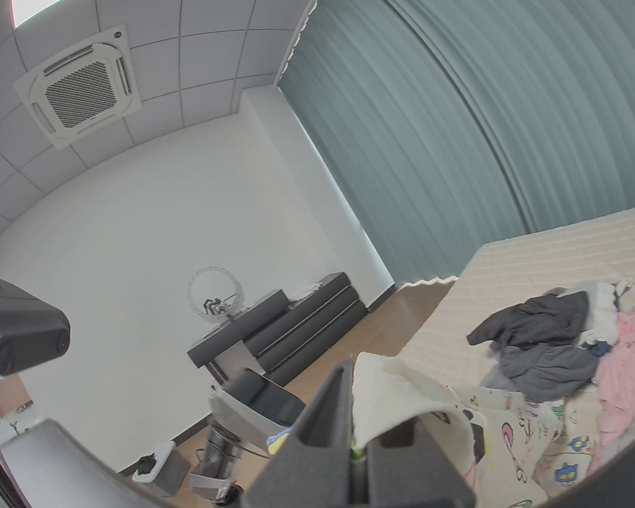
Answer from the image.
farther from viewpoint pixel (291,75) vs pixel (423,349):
pixel (291,75)
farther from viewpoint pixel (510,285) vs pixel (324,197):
pixel (324,197)
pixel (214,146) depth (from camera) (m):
2.37
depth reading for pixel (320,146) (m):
2.34
